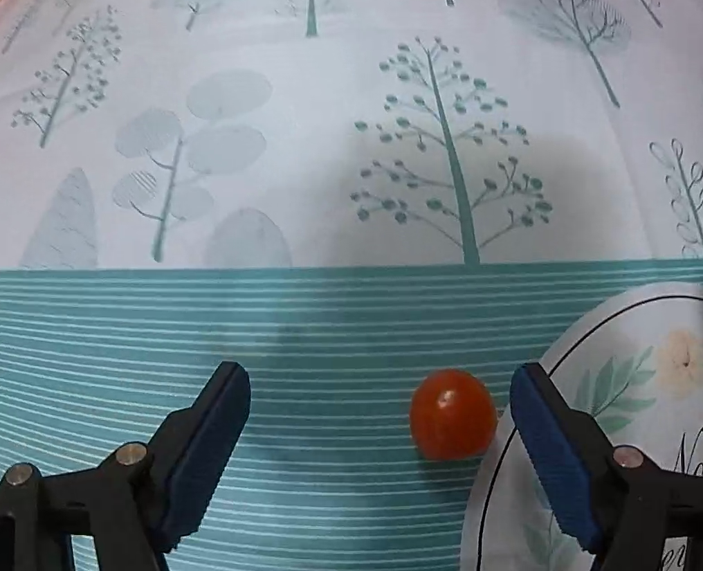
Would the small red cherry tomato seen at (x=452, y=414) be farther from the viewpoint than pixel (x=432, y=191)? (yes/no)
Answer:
no
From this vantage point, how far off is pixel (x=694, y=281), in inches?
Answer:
It's 5.9 in away.
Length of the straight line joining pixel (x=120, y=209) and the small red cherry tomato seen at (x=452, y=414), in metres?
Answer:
That's roughly 0.160 m.
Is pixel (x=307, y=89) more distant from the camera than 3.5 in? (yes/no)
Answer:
yes
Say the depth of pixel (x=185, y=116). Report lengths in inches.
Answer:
It's 7.2 in away.
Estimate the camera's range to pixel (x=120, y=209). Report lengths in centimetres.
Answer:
Pixel (x=120, y=209) sits about 17.0 cm away.
